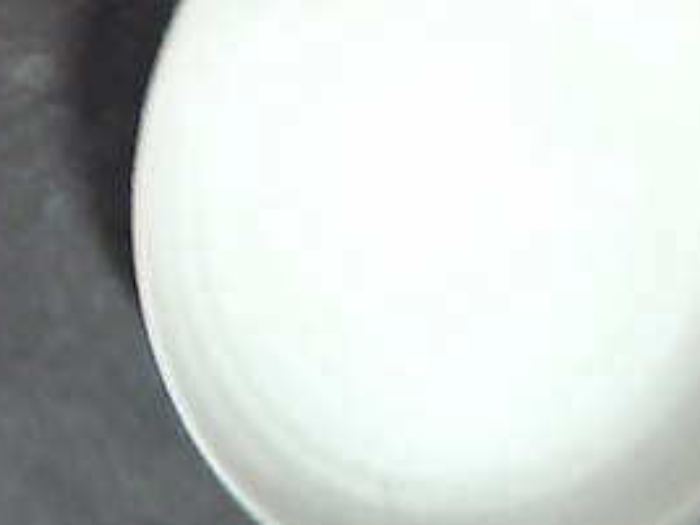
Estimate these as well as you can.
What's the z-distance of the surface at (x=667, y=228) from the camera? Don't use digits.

thirty-three centimetres

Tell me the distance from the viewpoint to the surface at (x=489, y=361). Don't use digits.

thirty-two centimetres

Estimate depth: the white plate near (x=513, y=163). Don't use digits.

thirty-one centimetres

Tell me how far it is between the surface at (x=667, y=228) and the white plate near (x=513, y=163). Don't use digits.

five centimetres

